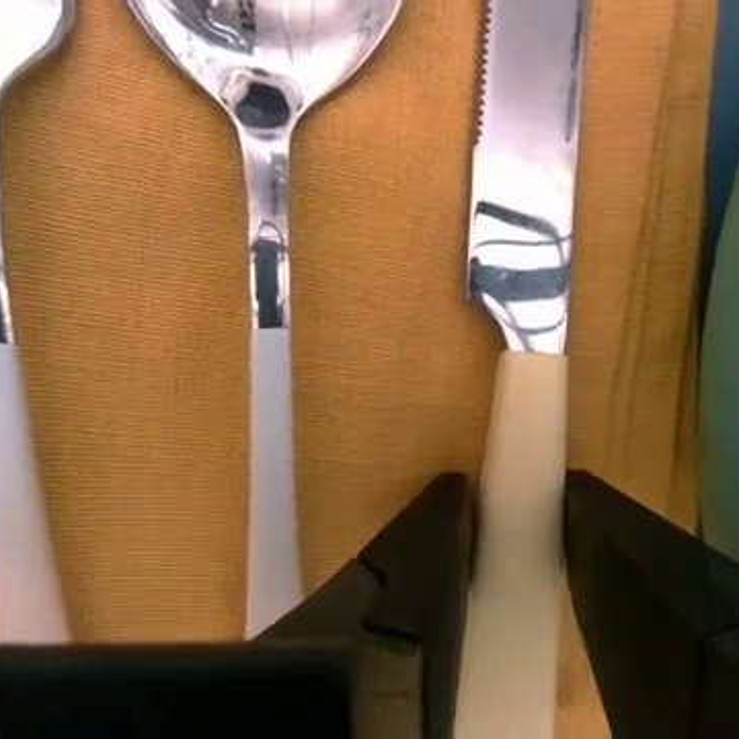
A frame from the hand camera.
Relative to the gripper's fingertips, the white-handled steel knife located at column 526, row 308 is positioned 2 mm to the right, 32 mm up and 3 mm back.
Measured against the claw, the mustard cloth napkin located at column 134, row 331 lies left.
